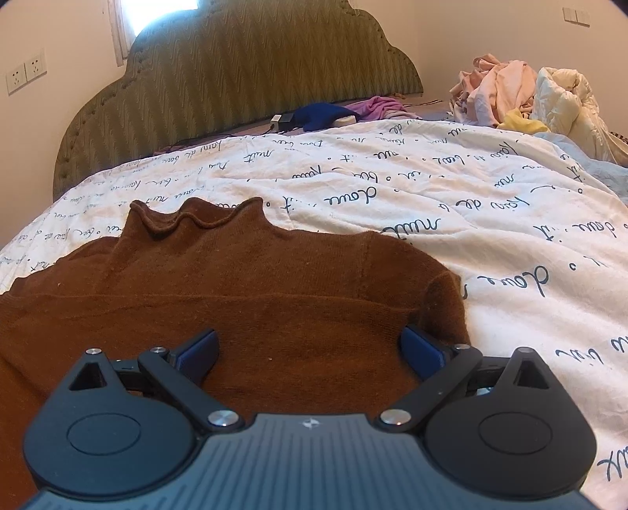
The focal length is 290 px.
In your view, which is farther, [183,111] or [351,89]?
[351,89]

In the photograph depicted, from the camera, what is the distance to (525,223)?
181 millimetres

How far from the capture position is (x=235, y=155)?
389 mm

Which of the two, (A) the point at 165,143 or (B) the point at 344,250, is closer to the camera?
(B) the point at 344,250

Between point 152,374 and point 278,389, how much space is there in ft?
0.198

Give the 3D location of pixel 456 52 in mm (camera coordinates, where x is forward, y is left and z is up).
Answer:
(1301, -901, 1324)

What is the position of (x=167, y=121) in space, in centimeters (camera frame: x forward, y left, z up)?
(85.4, 50.9, 50.6)

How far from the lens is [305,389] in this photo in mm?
117

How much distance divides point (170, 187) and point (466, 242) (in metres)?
0.370

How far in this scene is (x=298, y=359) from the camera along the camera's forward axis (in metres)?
0.128

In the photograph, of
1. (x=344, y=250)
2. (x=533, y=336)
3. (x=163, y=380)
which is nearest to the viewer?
(x=163, y=380)

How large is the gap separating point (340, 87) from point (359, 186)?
1.282 metres

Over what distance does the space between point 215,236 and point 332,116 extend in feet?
2.347

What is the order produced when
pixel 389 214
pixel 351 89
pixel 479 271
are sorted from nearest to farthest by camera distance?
pixel 479 271, pixel 389 214, pixel 351 89

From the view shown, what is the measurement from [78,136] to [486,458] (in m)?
1.118

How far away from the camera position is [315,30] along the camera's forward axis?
103.3 cm

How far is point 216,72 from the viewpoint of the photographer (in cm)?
88.2

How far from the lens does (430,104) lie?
118.8cm

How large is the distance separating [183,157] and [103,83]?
2.354 ft

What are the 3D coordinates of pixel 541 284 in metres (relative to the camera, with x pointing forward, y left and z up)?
(0.134, -0.135, -0.012)

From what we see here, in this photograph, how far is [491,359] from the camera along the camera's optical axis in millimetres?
82

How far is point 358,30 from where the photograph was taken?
3.805 ft

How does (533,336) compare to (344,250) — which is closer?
(533,336)
